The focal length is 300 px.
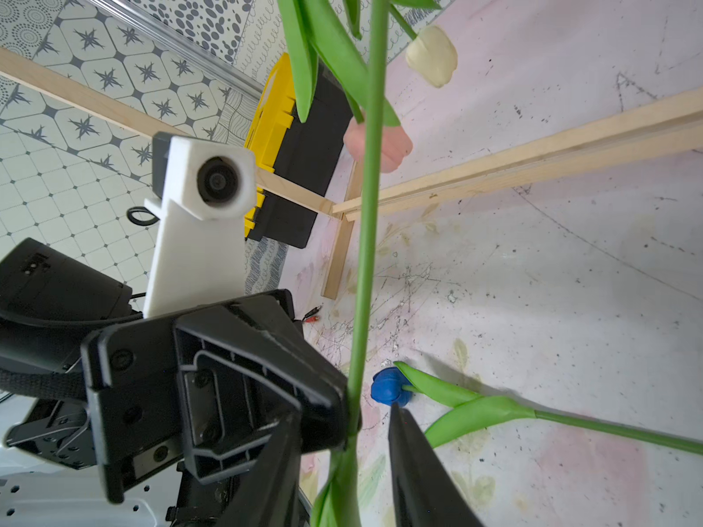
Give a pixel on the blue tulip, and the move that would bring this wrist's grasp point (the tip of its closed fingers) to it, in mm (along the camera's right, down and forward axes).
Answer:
(390, 388), offset (40, 65, 198)

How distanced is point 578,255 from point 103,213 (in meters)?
0.790

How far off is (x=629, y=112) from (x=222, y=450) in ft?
0.894

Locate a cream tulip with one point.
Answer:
(432, 57)

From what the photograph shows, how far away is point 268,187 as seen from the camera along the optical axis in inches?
17.26

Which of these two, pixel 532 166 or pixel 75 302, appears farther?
pixel 532 166

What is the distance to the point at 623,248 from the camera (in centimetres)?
20.1

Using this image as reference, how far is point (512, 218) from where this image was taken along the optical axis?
273 millimetres

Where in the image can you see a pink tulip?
(397, 148)

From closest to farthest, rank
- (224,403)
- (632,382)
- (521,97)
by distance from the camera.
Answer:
(224,403), (632,382), (521,97)

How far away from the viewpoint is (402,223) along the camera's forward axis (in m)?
0.401

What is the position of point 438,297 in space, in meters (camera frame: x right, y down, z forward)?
(0.091, 0.033, 0.315)

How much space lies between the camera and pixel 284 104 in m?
0.559

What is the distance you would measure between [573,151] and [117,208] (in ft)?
2.532

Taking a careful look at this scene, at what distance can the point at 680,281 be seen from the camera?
17.6 cm

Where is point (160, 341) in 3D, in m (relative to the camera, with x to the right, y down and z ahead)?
(-0.079, 0.030, 0.120)

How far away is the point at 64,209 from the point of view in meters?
0.567

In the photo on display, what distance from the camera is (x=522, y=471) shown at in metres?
0.212

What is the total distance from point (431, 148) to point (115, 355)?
0.391 meters

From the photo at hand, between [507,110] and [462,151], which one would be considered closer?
[507,110]
